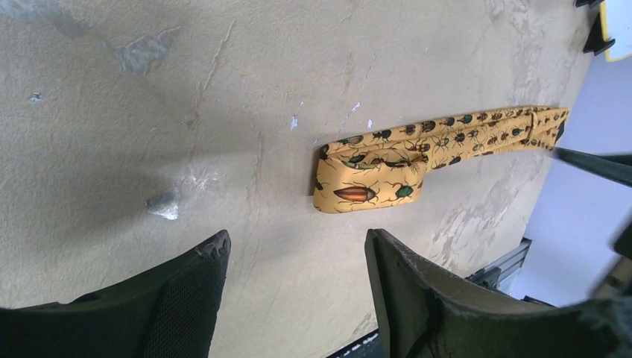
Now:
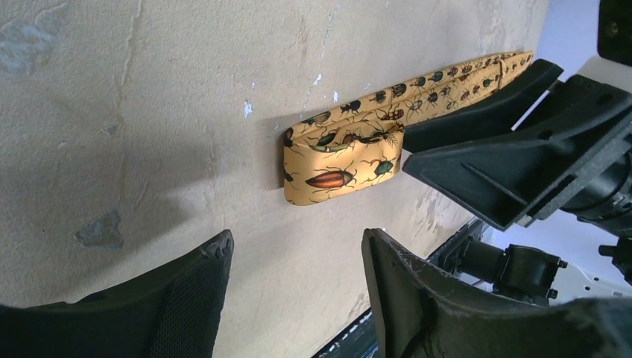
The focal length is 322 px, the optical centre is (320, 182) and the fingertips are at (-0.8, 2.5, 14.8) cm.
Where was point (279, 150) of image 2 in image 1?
[315, 162]
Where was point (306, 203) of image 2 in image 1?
[331, 211]
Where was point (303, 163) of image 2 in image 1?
[334, 175]
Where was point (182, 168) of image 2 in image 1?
[234, 163]
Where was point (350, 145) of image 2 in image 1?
[377, 166]
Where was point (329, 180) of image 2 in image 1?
[354, 193]
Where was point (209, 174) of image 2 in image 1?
[254, 172]
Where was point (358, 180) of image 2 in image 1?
[379, 199]
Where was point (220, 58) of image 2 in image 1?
[280, 78]
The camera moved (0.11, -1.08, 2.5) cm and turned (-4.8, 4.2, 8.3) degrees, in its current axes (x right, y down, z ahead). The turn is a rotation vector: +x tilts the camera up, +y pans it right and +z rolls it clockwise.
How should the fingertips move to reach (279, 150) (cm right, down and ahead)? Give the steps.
Same point in image 1: (315, 162)
Lens distortion: small
Corrected for the turn = (315, 162) rotated by (4.8, -4.2, -8.3) degrees = (286, 137)
Shift in y = 137 − 150 = -13 px
Pixels from centre = 137 − 182 = -45 px
Depth = (focal length × move down − pixels from centre × move ahead) / shift = (322 × (-1.08) − (-45) × 2.5) / (-13) = (-347.76 − (-112.5)) / (-13) = -235.26 / (-13) = 18.1 cm
Right of the camera = (x − centre x) × depth / focal length = (279 − 320) × 18.1 / 322 = -2.3 cm
Down from the camera = (y − centre y) × depth / focal length = (150 − 182) × 18.1 / 322 = -1.8 cm
Offset = (right, down, depth) − fingertips = (-2.3, -1.8, 18.1) − (-0.8, 2.5, 14.8) = (-1.5, -4.3, 3.3) cm
If I closed now, would that point be between the fingertips? no
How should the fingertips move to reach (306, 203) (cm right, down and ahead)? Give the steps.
Same point in image 1: (331, 211)
Lens distortion: small
Corrected for the turn = (331, 211) rotated by (4.8, -4.2, -8.3) degrees = (310, 184)
Shift in y = 184 − 203 = -19 px
Pixels from centre = 184 − 182 = 2 px
Depth = (focal length × move down − pixels from centre × move ahead) / shift = (322 × (-1.08) − 2 × 2.5) / (-19) = (-347.76 − 5) / (-19) = -352.76 / (-19) = 18.6 cm
Right of the camera = (x − centre x) × depth / focal length = (306 − 320) × 18.6 / 322 = -0.8 cm
Down from the camera = (y − centre y) × depth / focal length = (203 − 182) × 18.6 / 322 = 1.2 cm
Offset = (right, down, depth) − fingertips = (-0.8, 1.2, 18.6) − (-0.8, 2.5, 14.8) = (0.0, -1.3, 3.8) cm
If I closed now, would that point be between the fingertips? no
